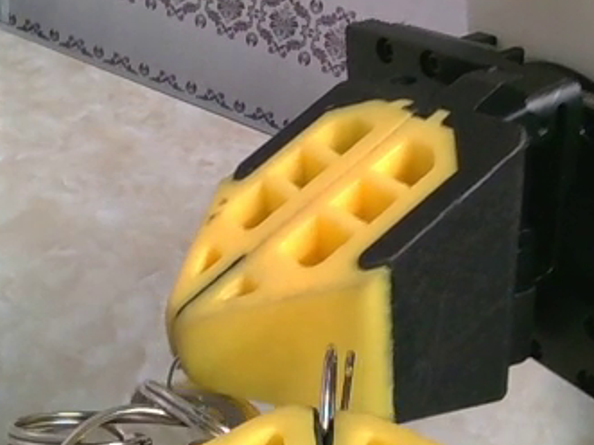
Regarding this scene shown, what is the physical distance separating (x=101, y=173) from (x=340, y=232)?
0.471 metres

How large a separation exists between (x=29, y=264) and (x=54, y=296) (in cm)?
3.4

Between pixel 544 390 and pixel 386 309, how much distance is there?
39.8cm

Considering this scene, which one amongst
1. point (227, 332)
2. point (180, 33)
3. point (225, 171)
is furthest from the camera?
point (180, 33)

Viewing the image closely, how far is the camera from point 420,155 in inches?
5.23

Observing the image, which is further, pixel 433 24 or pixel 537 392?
pixel 433 24

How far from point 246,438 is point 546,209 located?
0.285ft

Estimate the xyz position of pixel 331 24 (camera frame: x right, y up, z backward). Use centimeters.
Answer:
(3.3, 19.2, -67.7)

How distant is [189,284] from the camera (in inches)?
5.12

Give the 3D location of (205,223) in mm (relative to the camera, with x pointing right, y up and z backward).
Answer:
(-18, 0, -141)

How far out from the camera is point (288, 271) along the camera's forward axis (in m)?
0.122

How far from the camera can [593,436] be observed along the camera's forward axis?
447mm

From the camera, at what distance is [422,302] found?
0.121 metres

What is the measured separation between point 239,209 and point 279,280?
26 millimetres

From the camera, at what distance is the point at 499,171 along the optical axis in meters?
0.120

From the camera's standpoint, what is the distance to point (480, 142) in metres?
0.125

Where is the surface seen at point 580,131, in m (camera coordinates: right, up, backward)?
(0.057, 0.018, -0.140)

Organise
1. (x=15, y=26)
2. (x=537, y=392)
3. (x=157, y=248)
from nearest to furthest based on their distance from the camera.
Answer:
(x=537, y=392) < (x=157, y=248) < (x=15, y=26)

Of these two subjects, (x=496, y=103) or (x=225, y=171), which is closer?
(x=496, y=103)

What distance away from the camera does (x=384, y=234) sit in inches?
4.68

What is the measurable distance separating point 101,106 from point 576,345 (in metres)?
0.560

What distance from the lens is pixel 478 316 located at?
0.433 ft

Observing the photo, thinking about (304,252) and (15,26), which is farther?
(15,26)
